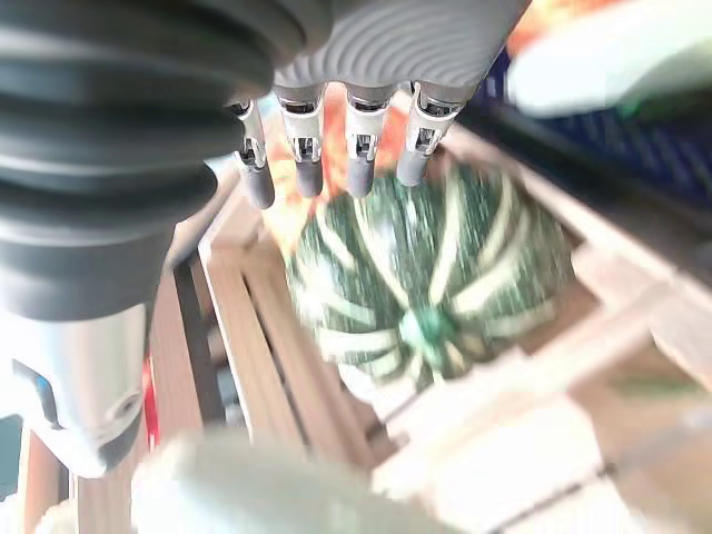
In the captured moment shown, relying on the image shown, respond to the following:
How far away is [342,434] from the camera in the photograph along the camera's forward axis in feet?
1.529

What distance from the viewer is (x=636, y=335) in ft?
0.814

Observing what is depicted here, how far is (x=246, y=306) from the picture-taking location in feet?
1.797

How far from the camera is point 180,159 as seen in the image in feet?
0.177

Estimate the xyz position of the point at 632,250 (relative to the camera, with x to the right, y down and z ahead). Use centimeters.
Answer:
(20.8, -2.3, 24.9)

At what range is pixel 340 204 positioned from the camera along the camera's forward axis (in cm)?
32.4

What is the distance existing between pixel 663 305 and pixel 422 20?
0.261 m

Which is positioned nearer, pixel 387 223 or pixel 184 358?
pixel 387 223

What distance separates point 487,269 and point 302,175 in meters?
0.187

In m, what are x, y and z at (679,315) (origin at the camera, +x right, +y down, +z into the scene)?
(0.216, 0.020, 0.223)

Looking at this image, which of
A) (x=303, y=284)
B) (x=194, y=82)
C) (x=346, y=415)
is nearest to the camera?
(x=194, y=82)

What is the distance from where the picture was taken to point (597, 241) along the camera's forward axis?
258 millimetres

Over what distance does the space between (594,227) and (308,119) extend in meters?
0.241

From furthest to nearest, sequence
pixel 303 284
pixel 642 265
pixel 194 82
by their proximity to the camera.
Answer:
pixel 303 284, pixel 642 265, pixel 194 82

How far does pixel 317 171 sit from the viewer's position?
169 mm

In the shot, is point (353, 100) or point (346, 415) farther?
point (346, 415)

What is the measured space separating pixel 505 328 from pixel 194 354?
409mm

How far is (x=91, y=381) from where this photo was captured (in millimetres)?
65

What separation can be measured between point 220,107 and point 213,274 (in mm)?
538

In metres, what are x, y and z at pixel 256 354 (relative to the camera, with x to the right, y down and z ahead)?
(-0.116, 0.101, 0.501)

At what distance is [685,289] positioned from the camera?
0.751 ft

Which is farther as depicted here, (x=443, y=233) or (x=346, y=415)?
(x=346, y=415)

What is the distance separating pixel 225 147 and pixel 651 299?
28.6 cm
